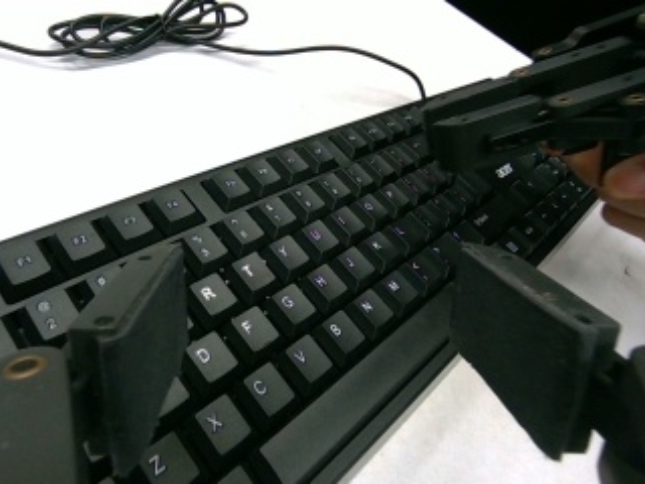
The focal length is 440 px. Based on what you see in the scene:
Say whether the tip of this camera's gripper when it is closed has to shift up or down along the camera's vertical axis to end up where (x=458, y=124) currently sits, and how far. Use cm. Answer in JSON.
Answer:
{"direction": "up", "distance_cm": 5.5}

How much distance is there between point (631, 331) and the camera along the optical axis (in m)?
0.265

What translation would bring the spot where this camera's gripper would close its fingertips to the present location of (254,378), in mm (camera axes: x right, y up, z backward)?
(-22, -37, -28)

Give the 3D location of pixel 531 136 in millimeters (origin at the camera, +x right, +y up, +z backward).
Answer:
(84, 43, -185)

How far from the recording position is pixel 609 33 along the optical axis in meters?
0.215

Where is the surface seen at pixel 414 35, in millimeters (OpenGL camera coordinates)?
(88, 202, -434)

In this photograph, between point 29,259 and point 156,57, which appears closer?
point 29,259

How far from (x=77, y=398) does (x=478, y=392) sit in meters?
0.177

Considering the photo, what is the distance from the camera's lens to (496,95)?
0.664 ft

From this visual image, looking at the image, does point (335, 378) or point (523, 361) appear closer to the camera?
point (523, 361)

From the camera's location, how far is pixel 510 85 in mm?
203

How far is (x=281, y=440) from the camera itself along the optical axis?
134 mm

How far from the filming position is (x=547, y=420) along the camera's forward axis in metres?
0.077

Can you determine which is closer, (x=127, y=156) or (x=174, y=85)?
(x=127, y=156)

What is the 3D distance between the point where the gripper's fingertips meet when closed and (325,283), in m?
0.063

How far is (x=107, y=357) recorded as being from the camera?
2.46 inches

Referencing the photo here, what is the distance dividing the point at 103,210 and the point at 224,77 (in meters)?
0.154

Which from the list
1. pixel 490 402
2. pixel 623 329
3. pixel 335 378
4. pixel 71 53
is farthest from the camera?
pixel 623 329

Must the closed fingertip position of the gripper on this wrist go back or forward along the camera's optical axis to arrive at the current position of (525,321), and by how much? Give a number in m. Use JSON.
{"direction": "back", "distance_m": 0.033}

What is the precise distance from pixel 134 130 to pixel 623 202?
244 millimetres

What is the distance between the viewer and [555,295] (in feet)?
0.263

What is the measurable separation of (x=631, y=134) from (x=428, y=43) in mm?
307

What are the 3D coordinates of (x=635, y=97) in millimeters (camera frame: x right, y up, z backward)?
(113, 52, -168)

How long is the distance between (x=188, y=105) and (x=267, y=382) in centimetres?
17.5

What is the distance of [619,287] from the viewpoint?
0.944ft

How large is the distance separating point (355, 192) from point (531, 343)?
5.84 inches

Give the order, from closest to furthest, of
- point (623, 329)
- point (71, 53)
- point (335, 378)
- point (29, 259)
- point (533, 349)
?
point (533, 349), point (29, 259), point (335, 378), point (71, 53), point (623, 329)
